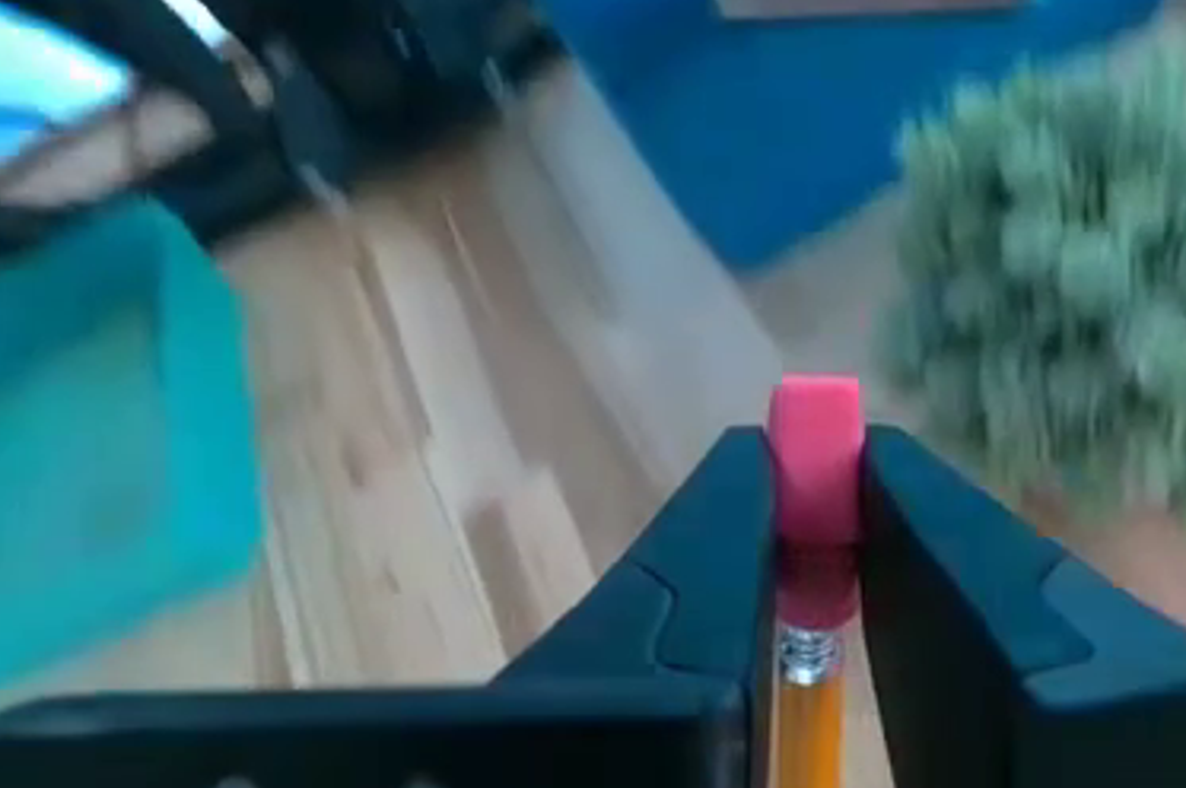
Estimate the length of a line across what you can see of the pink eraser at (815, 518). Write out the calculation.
Physical size ≈ 2.5 cm
Edges: (815, 376), (815, 627)
Size in the image = 627 - 376 = 251 px
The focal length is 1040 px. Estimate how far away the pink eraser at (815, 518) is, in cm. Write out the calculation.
Distance = focal length · physical size / size in the image = 1040 · 2.5 / 251 = 10.4 cm
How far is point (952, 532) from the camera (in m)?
0.081
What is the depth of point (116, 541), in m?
0.476
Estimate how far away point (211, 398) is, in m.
0.467
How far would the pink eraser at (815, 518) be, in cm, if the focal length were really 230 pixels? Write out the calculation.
Distance = focal length · physical size / size in the image = 230 · 2.5 / 251 = 2.3 cm
